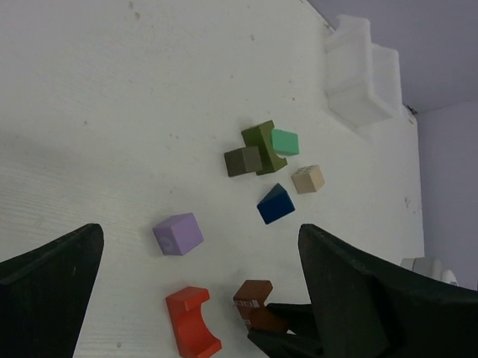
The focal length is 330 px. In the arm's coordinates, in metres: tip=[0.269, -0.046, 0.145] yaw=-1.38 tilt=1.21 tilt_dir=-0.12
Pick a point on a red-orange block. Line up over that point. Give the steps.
Red-orange block: at (197, 344)
Spot straight below the gripper: (82, 258)
Gap right in the picture: about 0.107 m
Gap up in the picture: about -0.074 m
Picture right, in the arm's axes = (cos(yaw), sin(yaw)) = (cos(-1.38), sin(-1.38)) = (0.190, -0.982)
Picture up, in the arm's axes = (-sin(yaw), cos(yaw)) = (0.982, 0.190)
Move = gap right * picture right + gap up * picture up = 0.107 * (0.190, -0.982) + (-0.074) * (0.982, 0.190) = (-0.052, -0.119) m
Target = tip + move = (0.269, -0.046) + (-0.052, -0.119) = (0.217, -0.165) m
Distance to move = sqrt((-0.052)^2 + (-0.119)^2) = 0.130 m
Lined up before moving (within 0.02 m)? 0.130 >= 0.02, so no
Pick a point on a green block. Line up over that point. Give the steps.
Green block: at (257, 136)
Spot straight below the gripper: (82, 258)
Gap right in the picture: about 0.181 m
Gap up in the picture: about 0.148 m
Picture right, in the arm's axes = (cos(yaw), sin(yaw)) = (cos(-1.38), sin(-1.38)) = (0.190, -0.982)
Picture up, in the arm's axes = (-sin(yaw), cos(yaw)) = (0.982, 0.190)
Move = gap right * picture right + gap up * picture up = 0.181 * (0.190, -0.982) + 0.148 * (0.982, 0.190) = (0.180, -0.150) m
Target = tip + move = (0.269, -0.046) + (0.180, -0.150) = (0.449, -0.196) m
Distance to move = sqrt(0.180^2 + (-0.150)^2) = 0.234 m
Lined up before moving (within 0.02 m)? 0.234 >= 0.02, so no
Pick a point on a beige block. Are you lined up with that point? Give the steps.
Beige block: at (307, 180)
Spot straight below the gripper: (82, 258)
Gap right in the picture: about 0.285 m
Gap up in the picture: about 0.114 m
Picture right, in the arm's axes = (cos(yaw), sin(yaw)) = (cos(-1.38), sin(-1.38)) = (0.190, -0.982)
Picture up, in the arm's axes = (-sin(yaw), cos(yaw)) = (0.982, 0.190)
Move = gap right * picture right + gap up * picture up = 0.285 * (0.190, -0.982) + 0.114 * (0.982, 0.190) = (0.166, -0.258) m
Target = tip + move = (0.269, -0.046) + (0.166, -0.258) = (0.435, -0.304) m
Distance to move = sqrt(0.166^2 + (-0.258)^2) = 0.307 m
Lined up (within 0.02 m)? 0.307 >= 0.02, so no
